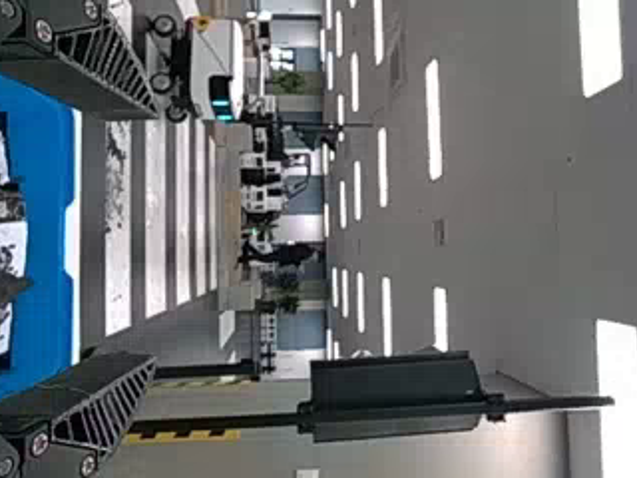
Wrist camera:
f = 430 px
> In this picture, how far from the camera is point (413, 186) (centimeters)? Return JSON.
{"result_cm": 556.2}
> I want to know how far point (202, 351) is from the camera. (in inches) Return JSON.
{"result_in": 208.6}
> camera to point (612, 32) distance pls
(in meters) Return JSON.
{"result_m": 2.208}
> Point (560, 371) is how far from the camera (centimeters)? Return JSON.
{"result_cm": 262.0}
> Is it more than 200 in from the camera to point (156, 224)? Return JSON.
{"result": false}
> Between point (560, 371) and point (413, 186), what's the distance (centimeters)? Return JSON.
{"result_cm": 330.6}
